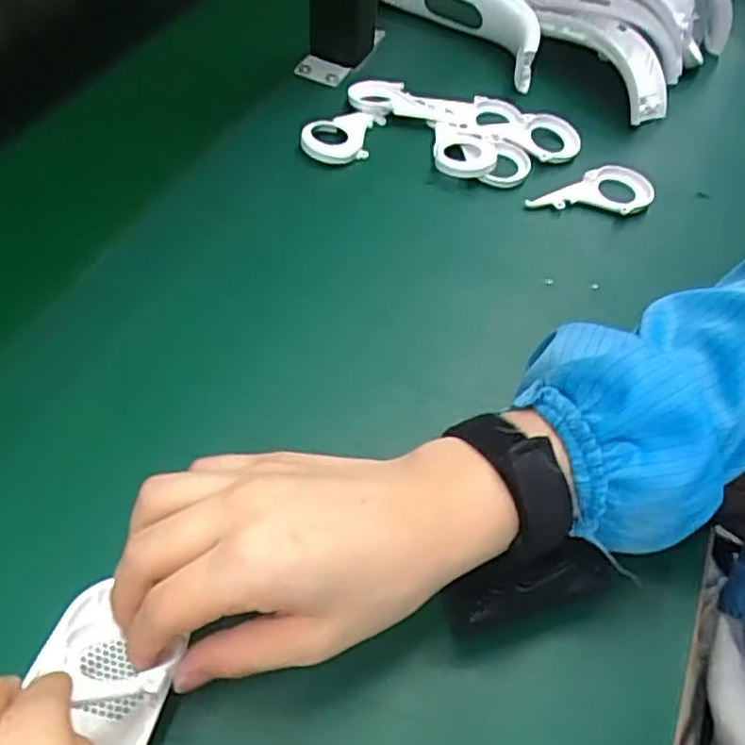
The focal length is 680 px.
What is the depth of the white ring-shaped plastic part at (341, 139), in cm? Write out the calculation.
Opposite edges: (299, 141), (373, 124)
Real size ≈ 5.6 cm
Size in the image = √((373 − 299)² + (141 − 124)²) = 76 px
Depth = focal length × real size / size in the image = 680 × 5.6 / 76 = 50.1 cm
